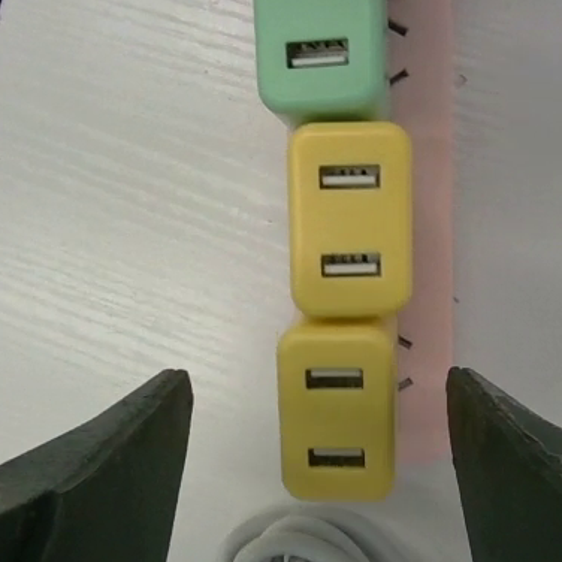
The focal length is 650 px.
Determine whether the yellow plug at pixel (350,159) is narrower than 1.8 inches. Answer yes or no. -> yes
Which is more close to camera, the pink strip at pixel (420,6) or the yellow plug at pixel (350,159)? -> the yellow plug
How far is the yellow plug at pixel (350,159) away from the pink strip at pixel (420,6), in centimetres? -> approximately 9.9 centimetres
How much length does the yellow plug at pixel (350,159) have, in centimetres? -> approximately 4.0 centimetres
